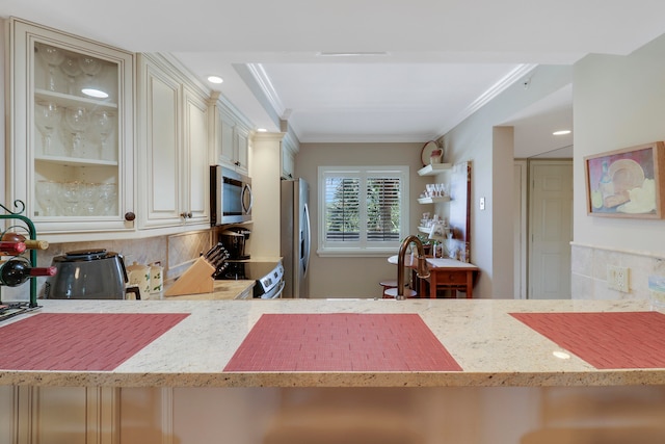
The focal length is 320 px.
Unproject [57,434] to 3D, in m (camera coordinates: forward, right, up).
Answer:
(0.87, -0.75, -0.58)

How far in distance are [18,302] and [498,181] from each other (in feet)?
10.3

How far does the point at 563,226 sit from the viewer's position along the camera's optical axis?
14.1ft

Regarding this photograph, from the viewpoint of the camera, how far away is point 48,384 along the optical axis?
65cm

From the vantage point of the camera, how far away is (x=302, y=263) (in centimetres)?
368

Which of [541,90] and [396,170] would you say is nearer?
[541,90]

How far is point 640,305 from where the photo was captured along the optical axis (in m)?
1.16

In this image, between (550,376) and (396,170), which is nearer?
(550,376)

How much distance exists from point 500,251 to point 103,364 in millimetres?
2925

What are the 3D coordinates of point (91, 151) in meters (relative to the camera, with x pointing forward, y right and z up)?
(1.47, -1.11, 0.33)

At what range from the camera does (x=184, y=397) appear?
86 centimetres

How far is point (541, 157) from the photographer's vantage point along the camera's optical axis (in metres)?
4.24

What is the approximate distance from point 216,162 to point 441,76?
6.21 ft

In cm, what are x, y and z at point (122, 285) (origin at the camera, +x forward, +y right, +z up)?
(146, -96, -29)

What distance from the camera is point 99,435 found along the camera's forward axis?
857mm

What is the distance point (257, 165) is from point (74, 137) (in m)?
2.14

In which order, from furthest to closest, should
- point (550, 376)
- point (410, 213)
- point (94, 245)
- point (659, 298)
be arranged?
point (410, 213)
point (94, 245)
point (659, 298)
point (550, 376)

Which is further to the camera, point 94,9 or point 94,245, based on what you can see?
point 94,245

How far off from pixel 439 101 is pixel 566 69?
1292 mm

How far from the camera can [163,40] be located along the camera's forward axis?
1.43 metres

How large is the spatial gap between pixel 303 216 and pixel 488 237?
1975mm

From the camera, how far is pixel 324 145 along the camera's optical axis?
4648mm

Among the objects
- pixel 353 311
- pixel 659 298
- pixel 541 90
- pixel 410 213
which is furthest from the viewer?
pixel 410 213
